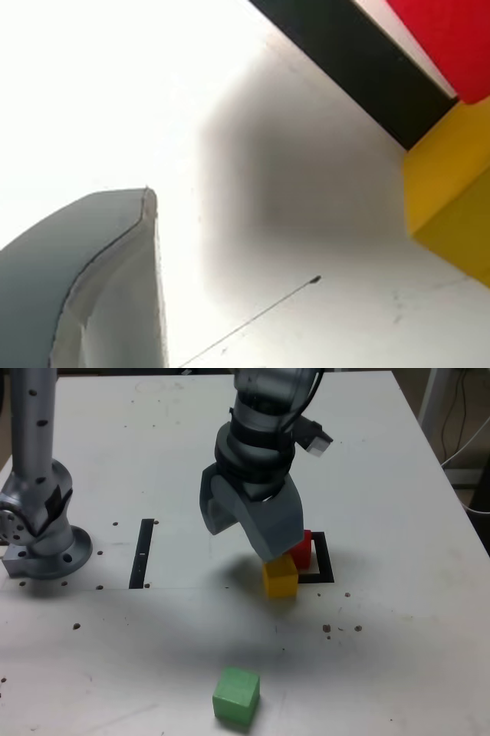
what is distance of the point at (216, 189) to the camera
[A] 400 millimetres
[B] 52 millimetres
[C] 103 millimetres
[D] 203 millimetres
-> D
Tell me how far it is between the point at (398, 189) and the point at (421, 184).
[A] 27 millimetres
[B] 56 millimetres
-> A
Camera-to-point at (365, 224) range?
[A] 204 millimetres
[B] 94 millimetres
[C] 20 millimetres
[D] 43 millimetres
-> A
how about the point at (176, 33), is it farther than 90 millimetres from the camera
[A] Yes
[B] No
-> A
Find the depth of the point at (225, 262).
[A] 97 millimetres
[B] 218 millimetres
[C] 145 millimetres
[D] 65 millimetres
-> B
